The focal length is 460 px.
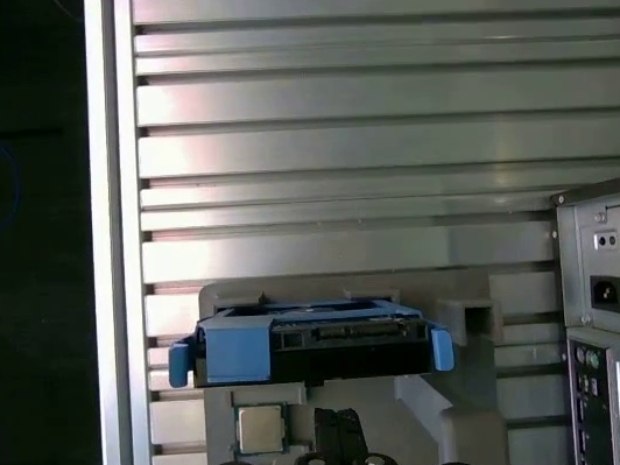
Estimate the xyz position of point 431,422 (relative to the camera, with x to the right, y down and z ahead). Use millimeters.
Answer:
(62, 97, 231)

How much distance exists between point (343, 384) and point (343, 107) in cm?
20.7

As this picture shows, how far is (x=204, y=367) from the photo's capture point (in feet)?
0.619

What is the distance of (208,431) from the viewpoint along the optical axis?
33.0cm

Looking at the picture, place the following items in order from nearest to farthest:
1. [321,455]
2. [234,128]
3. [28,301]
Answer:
[321,455]
[234,128]
[28,301]

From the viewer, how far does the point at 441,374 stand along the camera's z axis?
340mm

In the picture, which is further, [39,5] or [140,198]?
[39,5]

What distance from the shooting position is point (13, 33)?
3.828 ft

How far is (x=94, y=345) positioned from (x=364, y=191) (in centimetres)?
99.9

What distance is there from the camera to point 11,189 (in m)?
1.144

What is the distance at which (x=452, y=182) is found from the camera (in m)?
0.355

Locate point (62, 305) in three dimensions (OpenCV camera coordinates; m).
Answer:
(-0.610, 0.181, 1.123)

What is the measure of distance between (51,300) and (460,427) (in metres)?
1.164

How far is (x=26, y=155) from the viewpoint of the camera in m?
1.148

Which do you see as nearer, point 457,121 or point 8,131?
point 457,121

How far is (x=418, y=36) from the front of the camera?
36.1cm

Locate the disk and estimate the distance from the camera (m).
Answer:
[310,351], 0.191 m

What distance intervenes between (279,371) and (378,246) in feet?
0.585
